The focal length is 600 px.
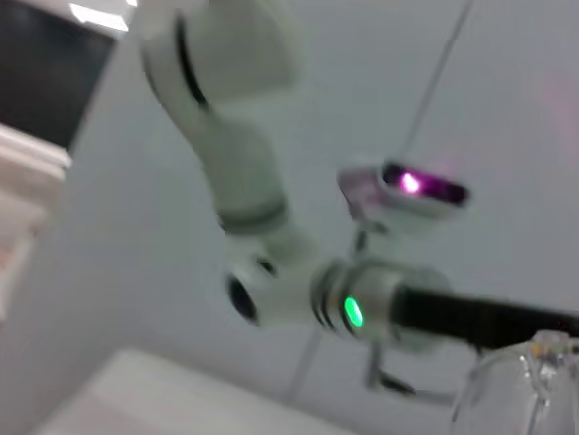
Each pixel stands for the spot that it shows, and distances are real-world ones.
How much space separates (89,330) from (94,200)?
16.3cm

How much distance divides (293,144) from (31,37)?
3.187 meters

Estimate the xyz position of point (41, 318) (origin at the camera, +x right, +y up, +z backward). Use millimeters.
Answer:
(-309, -125, -759)

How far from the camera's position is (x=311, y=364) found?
76.7 cm

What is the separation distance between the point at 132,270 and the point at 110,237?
0.049 meters

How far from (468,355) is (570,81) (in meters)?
0.363

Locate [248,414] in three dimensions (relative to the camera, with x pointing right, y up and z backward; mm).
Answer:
(-47, -225, -693)

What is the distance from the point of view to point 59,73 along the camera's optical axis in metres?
3.453

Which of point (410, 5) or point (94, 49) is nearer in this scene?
point (410, 5)

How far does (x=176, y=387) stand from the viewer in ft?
2.237

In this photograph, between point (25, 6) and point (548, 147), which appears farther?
point (25, 6)

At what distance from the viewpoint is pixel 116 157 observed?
744 millimetres

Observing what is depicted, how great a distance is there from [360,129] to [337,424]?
1.233 feet

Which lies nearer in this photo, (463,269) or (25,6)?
(463,269)

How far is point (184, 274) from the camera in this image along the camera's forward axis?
0.754 meters

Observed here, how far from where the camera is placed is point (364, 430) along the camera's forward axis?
777mm

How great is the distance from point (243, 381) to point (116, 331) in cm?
17.0

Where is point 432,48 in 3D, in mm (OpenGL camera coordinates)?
(173, 205, -733)

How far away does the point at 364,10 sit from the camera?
28.69 inches

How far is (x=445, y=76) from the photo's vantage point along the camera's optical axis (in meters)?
0.736

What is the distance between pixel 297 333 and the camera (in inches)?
30.02
